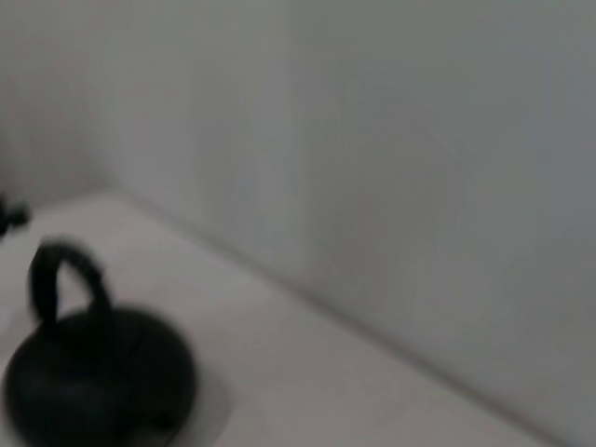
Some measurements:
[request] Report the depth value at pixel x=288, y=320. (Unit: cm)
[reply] around 51.8 cm
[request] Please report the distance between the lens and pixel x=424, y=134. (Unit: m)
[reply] around 0.391 m
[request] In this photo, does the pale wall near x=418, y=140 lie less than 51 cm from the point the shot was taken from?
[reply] yes
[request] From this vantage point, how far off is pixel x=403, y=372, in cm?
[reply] around 45.4 cm
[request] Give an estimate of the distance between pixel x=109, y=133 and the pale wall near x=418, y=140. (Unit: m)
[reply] around 0.469 m
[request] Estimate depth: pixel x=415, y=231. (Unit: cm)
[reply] around 43.1 cm
